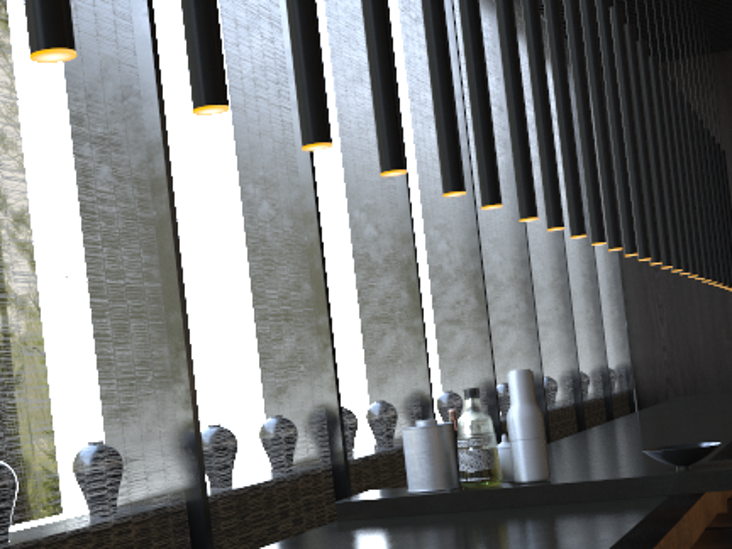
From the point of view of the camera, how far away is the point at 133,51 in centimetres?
506

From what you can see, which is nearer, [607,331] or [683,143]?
[683,143]

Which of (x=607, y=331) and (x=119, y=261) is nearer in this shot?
(x=119, y=261)

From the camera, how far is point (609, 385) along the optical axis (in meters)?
13.5

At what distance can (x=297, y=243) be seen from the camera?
648 cm

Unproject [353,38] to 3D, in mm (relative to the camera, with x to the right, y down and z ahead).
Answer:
(-68, -1164, 7531)

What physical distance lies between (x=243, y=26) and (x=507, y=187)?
16.3 feet

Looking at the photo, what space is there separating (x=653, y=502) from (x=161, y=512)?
158cm

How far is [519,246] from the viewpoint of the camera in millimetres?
10764

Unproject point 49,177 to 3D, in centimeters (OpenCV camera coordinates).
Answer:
(-93, -29, 439)

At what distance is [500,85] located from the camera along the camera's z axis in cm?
1085

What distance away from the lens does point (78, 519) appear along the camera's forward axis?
14.0 feet

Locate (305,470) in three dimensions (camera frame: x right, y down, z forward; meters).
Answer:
(-0.25, 0.81, 6.17)

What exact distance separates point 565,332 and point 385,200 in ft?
15.4

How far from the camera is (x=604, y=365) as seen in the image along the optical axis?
44.4 ft

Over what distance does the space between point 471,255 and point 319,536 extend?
524 cm

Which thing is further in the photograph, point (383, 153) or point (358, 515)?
point (358, 515)

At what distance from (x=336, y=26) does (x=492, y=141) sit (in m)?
3.09

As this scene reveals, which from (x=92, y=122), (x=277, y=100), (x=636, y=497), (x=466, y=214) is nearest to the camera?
(x=636, y=497)

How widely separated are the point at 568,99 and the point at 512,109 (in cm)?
95

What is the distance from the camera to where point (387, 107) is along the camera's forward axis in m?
3.40

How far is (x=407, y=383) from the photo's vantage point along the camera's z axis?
7.66m

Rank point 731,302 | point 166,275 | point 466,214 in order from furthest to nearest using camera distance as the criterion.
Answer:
1. point 731,302
2. point 466,214
3. point 166,275
